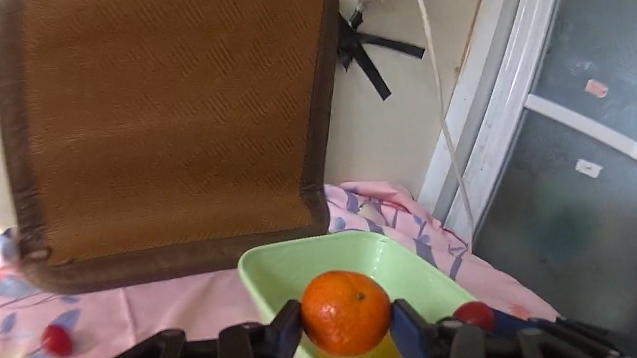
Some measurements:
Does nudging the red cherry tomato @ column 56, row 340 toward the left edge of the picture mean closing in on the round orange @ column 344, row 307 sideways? no
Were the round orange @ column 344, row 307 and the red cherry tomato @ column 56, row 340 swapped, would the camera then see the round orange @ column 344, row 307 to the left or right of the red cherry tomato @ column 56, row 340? left
